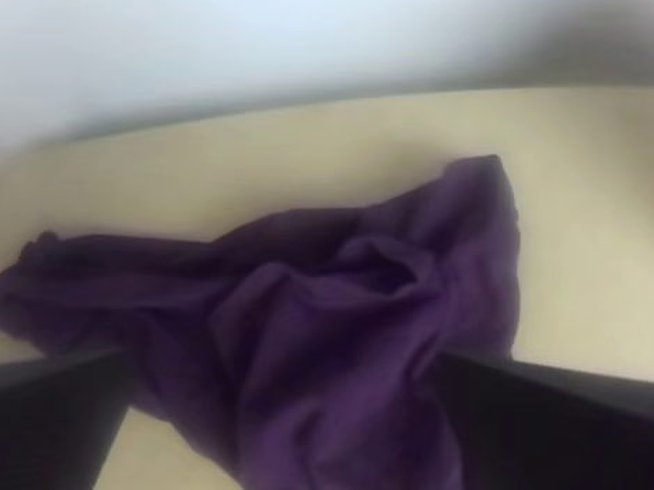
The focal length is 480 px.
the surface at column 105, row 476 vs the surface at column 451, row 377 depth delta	0.221 metres
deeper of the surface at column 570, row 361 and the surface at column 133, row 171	the surface at column 133, row 171
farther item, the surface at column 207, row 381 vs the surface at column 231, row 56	the surface at column 231, row 56
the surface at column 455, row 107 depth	0.406 metres
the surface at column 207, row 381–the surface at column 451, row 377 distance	0.246 metres
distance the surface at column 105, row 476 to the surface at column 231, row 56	0.520 metres
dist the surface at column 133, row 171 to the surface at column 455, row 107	0.375 metres
